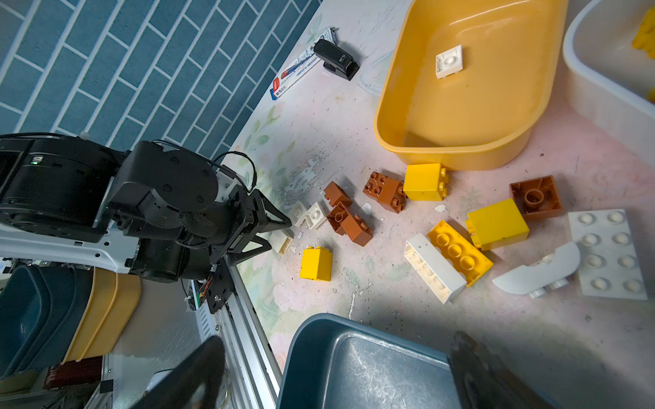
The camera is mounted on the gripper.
**Question:** If a depth cutoff kept only the closer of the black stapler and the brown lego at (383,188), would the black stapler be cut out?
**Answer:** Yes.

**Question:** Moving the brown lego at (383,188) and the black stapler only sideways so that one eclipses the other as seen from the camera, which gets eclipsed, the brown lego at (383,188) or the black stapler?
**Answer:** The black stapler.

